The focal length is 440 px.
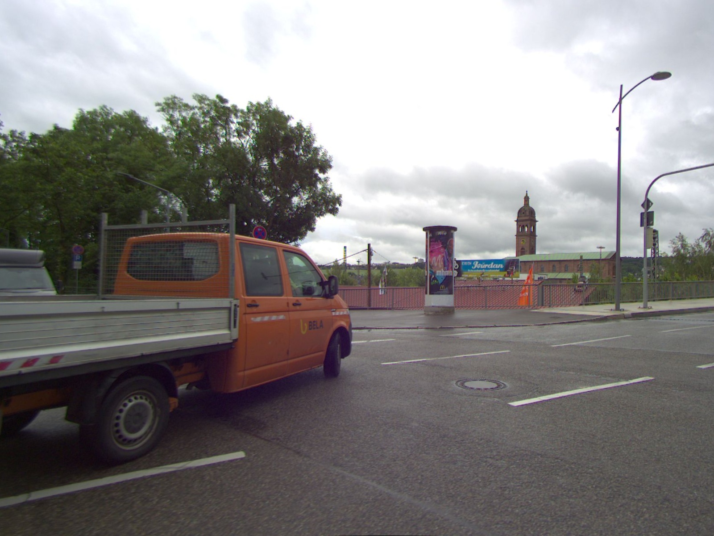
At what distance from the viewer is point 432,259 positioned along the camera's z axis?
17.7 m

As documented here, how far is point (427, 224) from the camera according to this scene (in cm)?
1770

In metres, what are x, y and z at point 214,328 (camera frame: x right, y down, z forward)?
(-1.37, 0.56, 4.35)

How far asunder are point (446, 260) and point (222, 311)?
14183 mm

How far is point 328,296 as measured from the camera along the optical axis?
6362 millimetres

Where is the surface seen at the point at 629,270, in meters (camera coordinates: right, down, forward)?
(25.53, 0.27, 39.54)

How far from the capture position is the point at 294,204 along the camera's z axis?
2869 cm

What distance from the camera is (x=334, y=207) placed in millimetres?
29894

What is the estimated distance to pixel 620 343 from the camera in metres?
9.12

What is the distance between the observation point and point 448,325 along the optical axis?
47.3ft

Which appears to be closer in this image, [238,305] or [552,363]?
[238,305]

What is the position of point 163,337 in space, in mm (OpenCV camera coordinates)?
(-1607, 556, 3787)

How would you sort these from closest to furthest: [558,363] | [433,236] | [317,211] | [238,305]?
1. [238,305]
2. [558,363]
3. [433,236]
4. [317,211]

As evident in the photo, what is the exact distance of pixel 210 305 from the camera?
168 inches

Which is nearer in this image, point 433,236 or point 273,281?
point 273,281

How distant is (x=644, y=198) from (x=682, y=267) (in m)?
29.8

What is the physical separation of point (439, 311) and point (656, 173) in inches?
413

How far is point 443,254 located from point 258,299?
13534 mm

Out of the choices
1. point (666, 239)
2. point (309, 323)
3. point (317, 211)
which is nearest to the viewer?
point (309, 323)

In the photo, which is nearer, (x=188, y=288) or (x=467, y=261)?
(x=188, y=288)

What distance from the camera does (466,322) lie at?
14702 millimetres

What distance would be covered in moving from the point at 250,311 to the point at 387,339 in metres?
6.45

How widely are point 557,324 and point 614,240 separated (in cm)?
586
